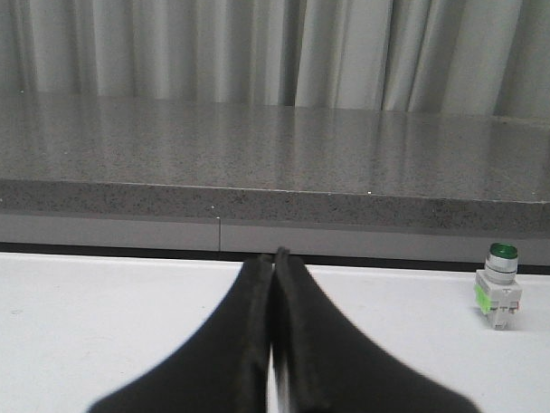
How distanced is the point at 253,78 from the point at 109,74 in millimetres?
357

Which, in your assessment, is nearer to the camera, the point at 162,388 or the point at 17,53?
the point at 162,388

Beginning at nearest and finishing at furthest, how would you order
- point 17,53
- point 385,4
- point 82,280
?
point 82,280 → point 385,4 → point 17,53

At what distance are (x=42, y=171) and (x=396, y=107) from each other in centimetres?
84.8

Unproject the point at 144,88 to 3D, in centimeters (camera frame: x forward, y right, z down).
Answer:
(112.3, -33.4, -30.2)

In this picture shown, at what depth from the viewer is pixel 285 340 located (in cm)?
9.1

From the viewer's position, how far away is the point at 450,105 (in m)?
1.172

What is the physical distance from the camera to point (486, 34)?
3.541 feet

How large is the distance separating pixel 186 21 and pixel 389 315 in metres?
0.881

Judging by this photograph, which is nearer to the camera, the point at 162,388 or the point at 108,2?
the point at 162,388

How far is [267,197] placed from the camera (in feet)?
1.706

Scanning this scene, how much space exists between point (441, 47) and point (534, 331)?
83.0cm

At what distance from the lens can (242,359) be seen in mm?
73

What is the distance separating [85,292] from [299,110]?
70.6 centimetres

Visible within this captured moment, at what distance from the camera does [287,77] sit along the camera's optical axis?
1107 millimetres

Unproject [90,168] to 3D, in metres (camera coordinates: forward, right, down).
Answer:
(0.562, -0.234, -0.048)

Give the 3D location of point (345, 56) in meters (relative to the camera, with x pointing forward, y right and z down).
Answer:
(1.072, 0.171, -0.366)

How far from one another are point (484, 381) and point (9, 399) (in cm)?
37.8

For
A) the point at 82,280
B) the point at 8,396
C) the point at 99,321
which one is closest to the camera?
the point at 8,396

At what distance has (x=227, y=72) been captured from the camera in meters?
1.092

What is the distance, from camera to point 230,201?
20.56 inches

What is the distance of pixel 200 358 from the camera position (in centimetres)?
7.3

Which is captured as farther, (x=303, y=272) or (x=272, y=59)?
(x=272, y=59)
